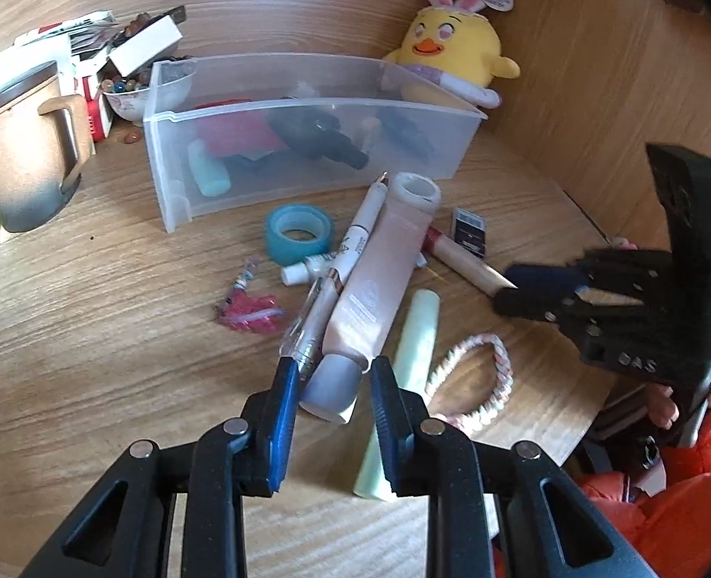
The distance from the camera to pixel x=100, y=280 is 14.0 cm.
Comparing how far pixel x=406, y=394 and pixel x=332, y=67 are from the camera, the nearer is pixel x=406, y=394.
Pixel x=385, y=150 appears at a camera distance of 21.7 cm.
